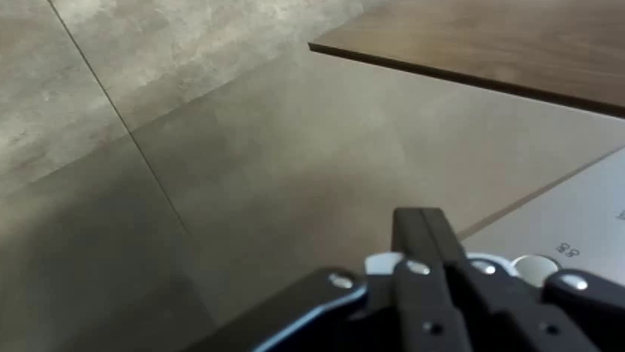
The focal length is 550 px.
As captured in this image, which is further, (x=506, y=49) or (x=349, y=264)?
(x=506, y=49)

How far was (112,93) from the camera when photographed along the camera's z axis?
93.6 centimetres

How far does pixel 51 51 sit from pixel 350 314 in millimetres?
901

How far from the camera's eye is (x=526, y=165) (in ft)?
1.051

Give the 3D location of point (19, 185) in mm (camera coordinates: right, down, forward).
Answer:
(-484, 16, 913)

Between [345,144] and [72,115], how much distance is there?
0.636 metres

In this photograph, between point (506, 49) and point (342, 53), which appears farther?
point (342, 53)

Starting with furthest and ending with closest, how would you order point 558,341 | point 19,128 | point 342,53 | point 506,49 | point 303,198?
point 19,128
point 342,53
point 506,49
point 303,198
point 558,341

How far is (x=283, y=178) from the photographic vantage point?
444 millimetres

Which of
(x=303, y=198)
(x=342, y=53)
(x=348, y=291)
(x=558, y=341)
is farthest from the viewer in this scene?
(x=342, y=53)

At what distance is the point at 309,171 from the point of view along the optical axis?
0.434 m

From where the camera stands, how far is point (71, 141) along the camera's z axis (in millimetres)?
930

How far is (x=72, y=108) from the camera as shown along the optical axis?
0.918 metres

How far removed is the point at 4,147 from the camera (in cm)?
89.1

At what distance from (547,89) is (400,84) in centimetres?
14.8

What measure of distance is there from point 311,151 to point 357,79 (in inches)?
6.04

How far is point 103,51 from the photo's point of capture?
2.995ft

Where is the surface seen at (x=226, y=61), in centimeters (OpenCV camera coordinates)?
(-15.5, -20.7, 99.9)

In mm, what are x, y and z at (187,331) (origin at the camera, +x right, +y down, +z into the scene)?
(-71, 89, 312)

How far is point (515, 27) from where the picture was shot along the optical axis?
0.546m

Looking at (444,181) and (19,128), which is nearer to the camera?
(444,181)

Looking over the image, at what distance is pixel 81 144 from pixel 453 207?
78.7cm

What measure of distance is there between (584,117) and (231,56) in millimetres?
748
